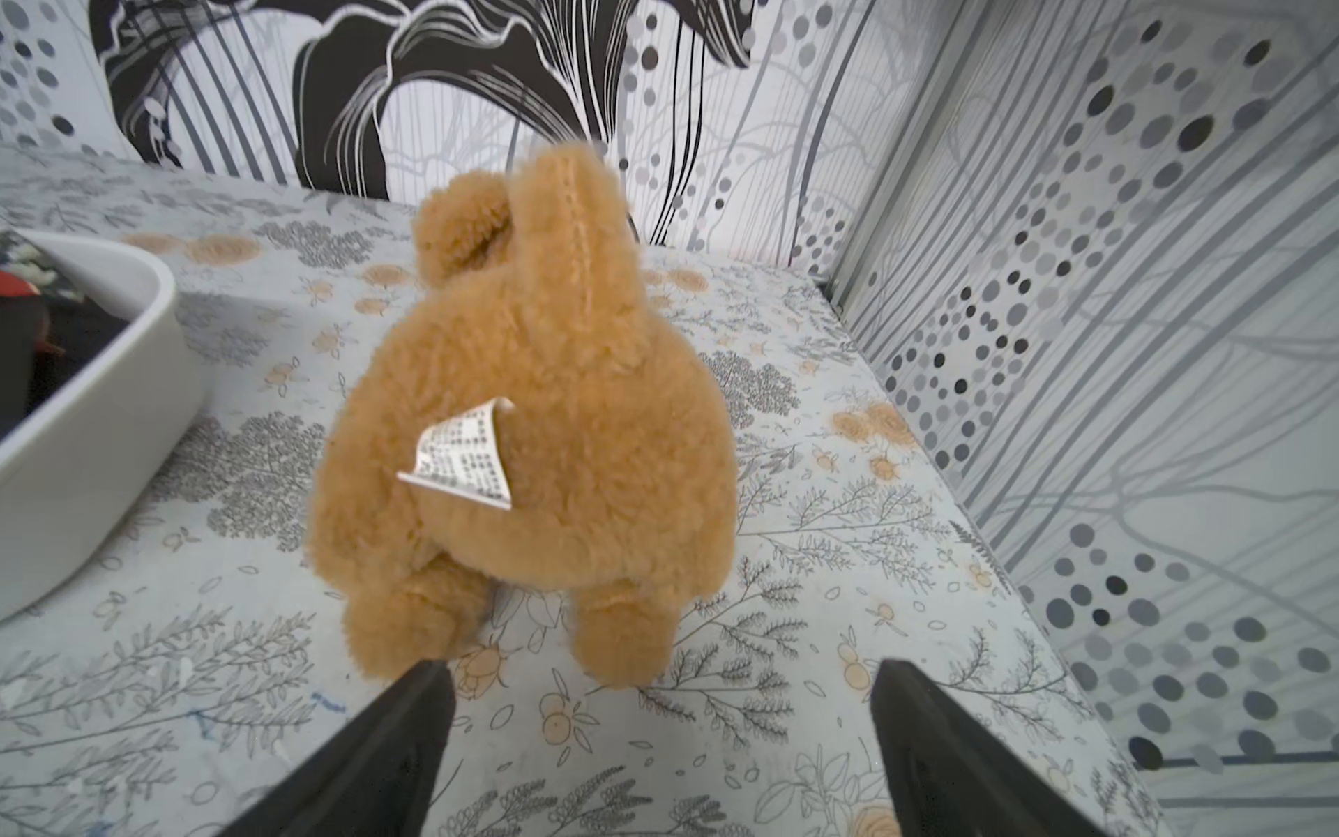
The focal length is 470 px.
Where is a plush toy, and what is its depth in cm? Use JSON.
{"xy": [535, 434], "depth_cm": 11.7}
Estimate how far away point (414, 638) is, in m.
0.166
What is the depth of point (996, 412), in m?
0.381
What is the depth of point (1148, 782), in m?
0.266
